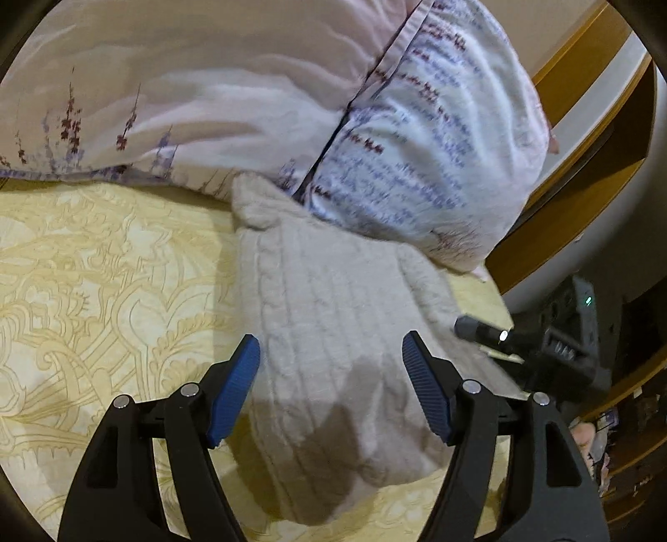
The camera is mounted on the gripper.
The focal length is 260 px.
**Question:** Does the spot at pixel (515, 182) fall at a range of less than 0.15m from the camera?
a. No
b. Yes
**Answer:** a

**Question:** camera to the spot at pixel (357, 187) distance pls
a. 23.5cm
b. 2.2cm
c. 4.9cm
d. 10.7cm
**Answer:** a

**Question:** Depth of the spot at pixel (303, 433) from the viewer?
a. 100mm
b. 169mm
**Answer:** a

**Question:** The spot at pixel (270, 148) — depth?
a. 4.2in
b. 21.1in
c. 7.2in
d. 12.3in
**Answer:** c

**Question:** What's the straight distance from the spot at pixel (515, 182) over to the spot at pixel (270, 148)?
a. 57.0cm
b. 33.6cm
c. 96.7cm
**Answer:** b

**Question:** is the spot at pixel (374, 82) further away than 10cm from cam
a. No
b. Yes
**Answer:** b

